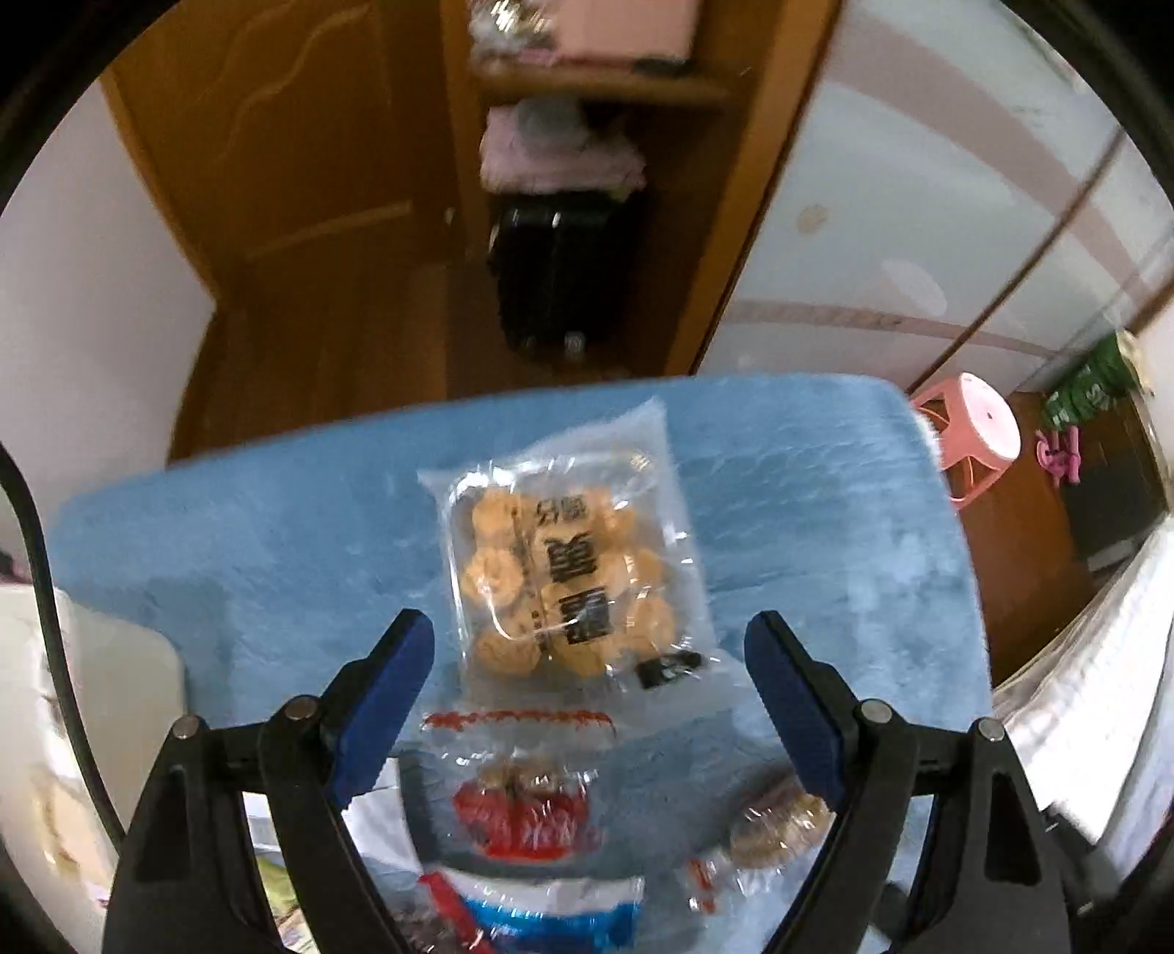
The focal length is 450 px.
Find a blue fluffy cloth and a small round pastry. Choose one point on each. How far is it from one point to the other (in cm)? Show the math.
Blue fluffy cloth: at (275, 558), depth ≈ 17.9 cm
Small round pastry: at (491, 577), depth ≈ 15.0 cm
Difference across the image ≈ 11.7 cm
Depth difference = 17.9 − 15.0 = 2.9 cm
Distance = √(difference across the image² + depth difference²) = √(11.7² + 2.9²) = 12.1 cm
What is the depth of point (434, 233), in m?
1.064
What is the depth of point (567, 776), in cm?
13.1
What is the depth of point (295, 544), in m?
0.182
